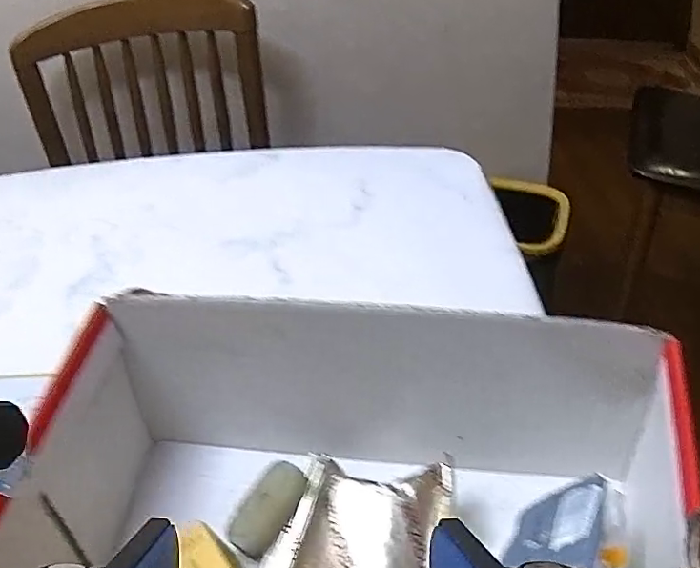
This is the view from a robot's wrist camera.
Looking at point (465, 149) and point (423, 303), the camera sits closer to point (423, 303).
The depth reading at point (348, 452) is 38.3cm.
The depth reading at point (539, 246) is 132.4cm.
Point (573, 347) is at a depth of 31.2cm.
